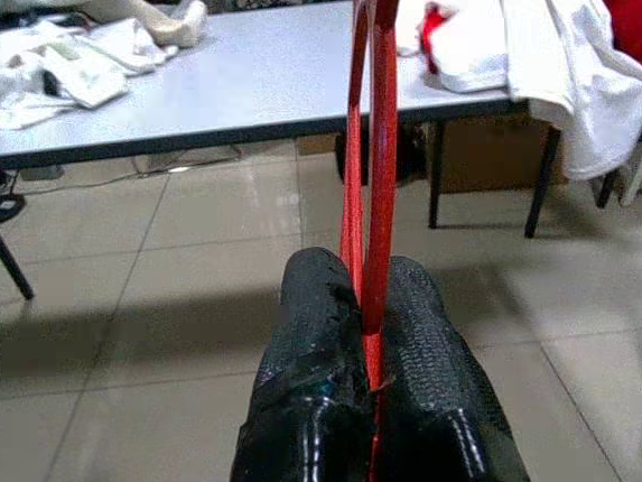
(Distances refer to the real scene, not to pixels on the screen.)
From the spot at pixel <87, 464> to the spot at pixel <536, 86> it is 105.2 cm.
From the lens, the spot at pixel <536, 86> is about 47.1 cm away.
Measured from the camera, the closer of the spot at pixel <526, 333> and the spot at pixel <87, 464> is the spot at pixel <87, 464>.
